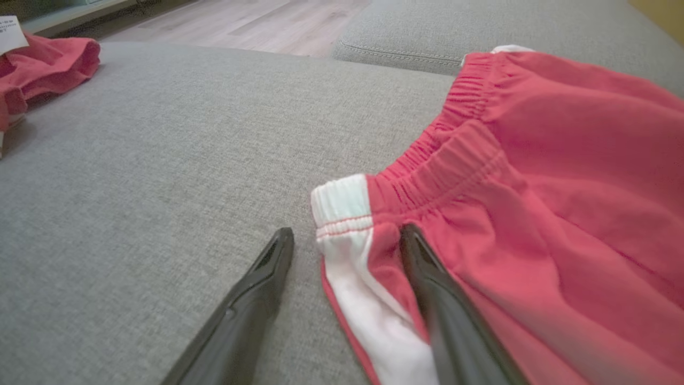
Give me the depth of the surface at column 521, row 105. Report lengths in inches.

In camera coordinates, the surface at column 521, row 105 has a depth of 4.1in.

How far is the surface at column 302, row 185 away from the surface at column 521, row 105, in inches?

In the real scene, the surface at column 302, row 185 and the surface at column 521, row 105 are separated by 3.9in, point to point.

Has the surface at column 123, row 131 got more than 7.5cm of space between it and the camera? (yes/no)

Yes.

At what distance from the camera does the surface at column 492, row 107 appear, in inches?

The camera sees the surface at column 492, row 107 at a depth of 4.4in.

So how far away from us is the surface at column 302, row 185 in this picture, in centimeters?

Measured from the camera, the surface at column 302, row 185 is 12.5cm away.

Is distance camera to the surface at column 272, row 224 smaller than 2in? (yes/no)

No.

